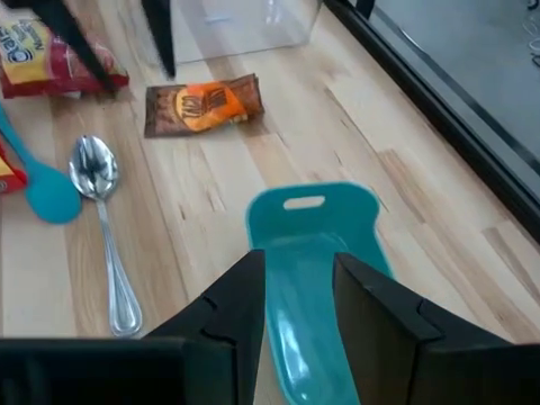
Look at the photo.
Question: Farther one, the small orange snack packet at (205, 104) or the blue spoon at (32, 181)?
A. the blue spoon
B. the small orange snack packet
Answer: B

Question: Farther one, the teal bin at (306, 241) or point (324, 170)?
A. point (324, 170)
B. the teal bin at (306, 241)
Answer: A

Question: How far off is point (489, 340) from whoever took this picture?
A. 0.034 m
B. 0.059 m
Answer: B

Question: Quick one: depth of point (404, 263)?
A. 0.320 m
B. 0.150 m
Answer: A

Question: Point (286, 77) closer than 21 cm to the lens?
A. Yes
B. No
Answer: B

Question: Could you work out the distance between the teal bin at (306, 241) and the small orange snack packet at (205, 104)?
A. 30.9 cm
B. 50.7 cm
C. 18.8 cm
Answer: C

